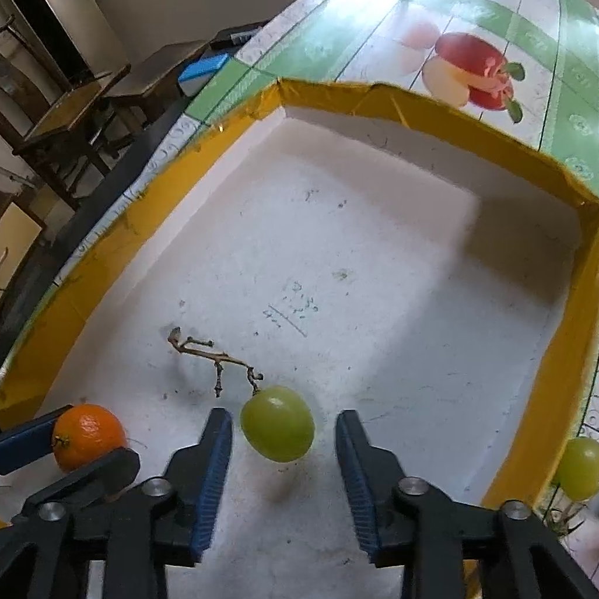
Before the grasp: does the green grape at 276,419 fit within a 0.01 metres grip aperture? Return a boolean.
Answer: False
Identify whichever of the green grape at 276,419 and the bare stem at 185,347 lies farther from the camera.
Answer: bare stem
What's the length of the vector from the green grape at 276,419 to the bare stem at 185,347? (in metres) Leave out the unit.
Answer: 0.069
